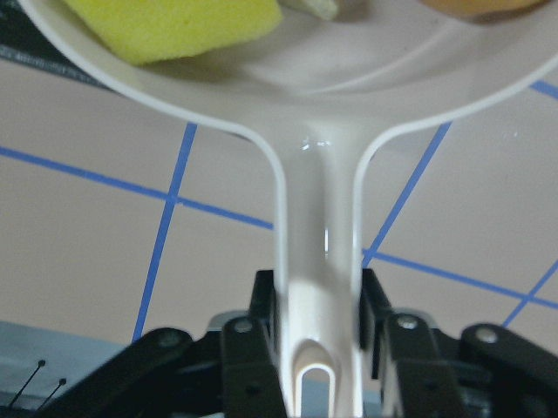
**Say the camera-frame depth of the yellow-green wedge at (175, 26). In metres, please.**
0.155

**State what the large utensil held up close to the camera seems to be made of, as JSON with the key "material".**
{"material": "plastic"}

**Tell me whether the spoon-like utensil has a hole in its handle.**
Yes, there is a hole near the end of its handle.

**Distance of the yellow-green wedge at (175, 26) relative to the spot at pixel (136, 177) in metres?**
0.278

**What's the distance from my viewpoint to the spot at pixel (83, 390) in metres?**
0.084

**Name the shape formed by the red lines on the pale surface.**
The lines are blue, forming a grid.

